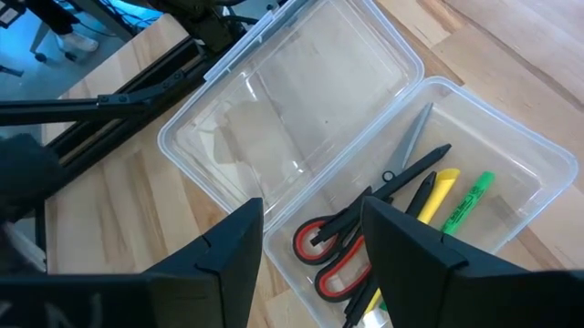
Operator: are your jaws right of the yellow marker at 447,176?
Robot: no
Operator: Looking through the camera, how would the green marker at 471,199 have to move, left/right, up/down and forward/back, to end up at the yellow marker at 447,176? A rough figure will do.
Robot: left by 0.01 meters; up by 0.02 meters; forward by 0.01 meters
